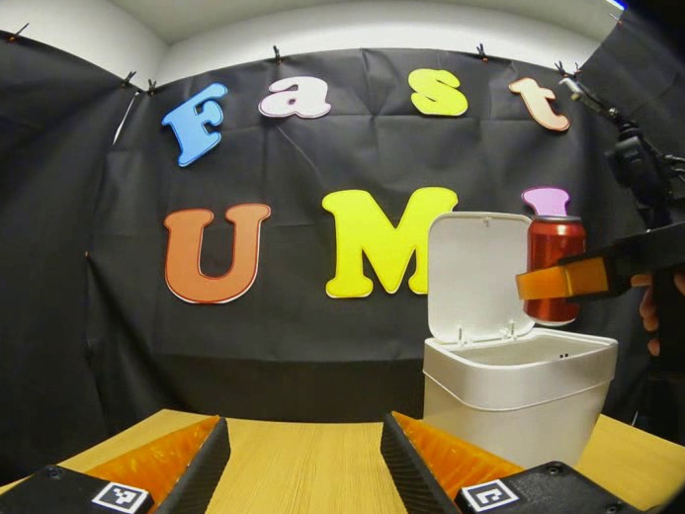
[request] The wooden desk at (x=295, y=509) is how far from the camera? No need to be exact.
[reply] Approx. 29 centimeters
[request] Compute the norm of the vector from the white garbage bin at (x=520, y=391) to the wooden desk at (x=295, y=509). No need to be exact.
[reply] Approx. 34 centimeters
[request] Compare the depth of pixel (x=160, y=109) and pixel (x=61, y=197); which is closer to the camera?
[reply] Pixel (x=61, y=197)
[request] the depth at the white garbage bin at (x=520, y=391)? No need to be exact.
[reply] Approx. 21 centimeters
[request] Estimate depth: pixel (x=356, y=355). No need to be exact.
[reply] Approx. 67 centimeters
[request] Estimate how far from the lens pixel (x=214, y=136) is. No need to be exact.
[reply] Approx. 81 centimeters
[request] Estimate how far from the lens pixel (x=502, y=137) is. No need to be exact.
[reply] Approx. 78 centimeters
